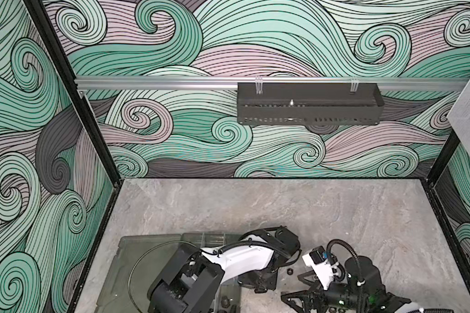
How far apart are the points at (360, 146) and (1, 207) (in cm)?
104.7
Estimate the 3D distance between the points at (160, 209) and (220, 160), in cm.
27.5
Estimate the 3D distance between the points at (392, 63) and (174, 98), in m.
0.65
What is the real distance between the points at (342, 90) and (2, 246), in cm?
94.3
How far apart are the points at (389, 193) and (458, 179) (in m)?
0.22
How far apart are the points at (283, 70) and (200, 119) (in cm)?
31.9
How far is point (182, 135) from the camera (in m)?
1.15
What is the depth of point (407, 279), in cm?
97.7
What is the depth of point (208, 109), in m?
1.07
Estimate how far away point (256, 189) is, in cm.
120.8
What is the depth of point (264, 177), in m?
1.25
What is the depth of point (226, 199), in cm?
117.8
